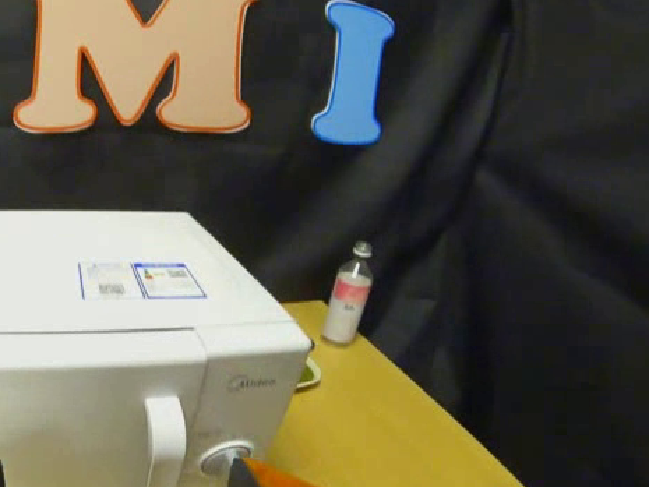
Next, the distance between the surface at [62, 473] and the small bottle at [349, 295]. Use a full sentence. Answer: The distance of the surface at [62, 473] from the small bottle at [349, 295] is about 49.7 cm.
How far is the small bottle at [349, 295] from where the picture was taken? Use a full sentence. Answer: The picture puts the small bottle at [349, 295] at a depth of 65.5 cm.
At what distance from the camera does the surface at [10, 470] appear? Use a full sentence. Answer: From where the picture was taken, the surface at [10, 470] is about 18.0 cm away.
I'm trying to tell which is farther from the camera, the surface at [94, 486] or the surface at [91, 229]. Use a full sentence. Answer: In terms of distance to the camera, between the surface at [94, 486] and the surface at [91, 229] the larger belongs to the surface at [91, 229].
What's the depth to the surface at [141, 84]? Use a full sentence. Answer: The depth of the surface at [141, 84] is 53.3 cm.
